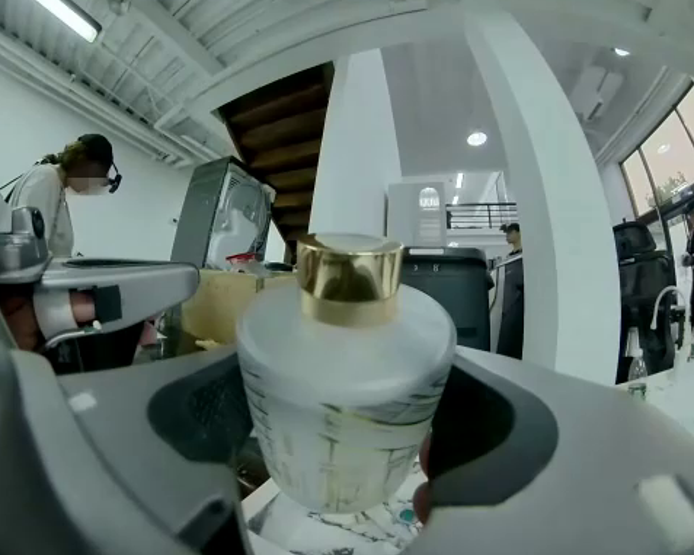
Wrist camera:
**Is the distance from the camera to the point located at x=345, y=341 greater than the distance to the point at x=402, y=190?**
nope

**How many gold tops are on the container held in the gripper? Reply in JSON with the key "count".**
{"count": 1}

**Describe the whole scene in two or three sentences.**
A rounded, frosted container with a shiny gold top is held between the grey jaws of a gripper, above a white surface with dark marbling. Behind it is a bright indoor space with white walls, a white beamed ceiling, a wooden staircase and tall windows on the right. A person in a dark cap and a light top stands on the left, and someone else is visible farther back.

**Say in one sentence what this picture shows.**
A gripper holds a frosted container with a gold top in a bright, white-walled room with people in the background.

